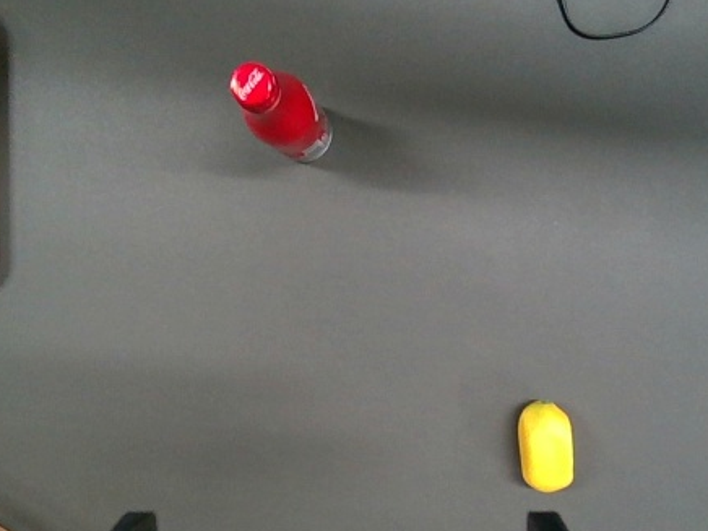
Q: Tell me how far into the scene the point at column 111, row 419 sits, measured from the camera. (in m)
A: 0.607 metres
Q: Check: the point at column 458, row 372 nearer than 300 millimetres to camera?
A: no
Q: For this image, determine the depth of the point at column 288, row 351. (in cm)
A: 59.3 centimetres
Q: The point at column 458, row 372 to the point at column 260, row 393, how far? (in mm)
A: 185 millimetres
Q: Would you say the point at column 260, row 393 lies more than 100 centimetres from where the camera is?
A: no
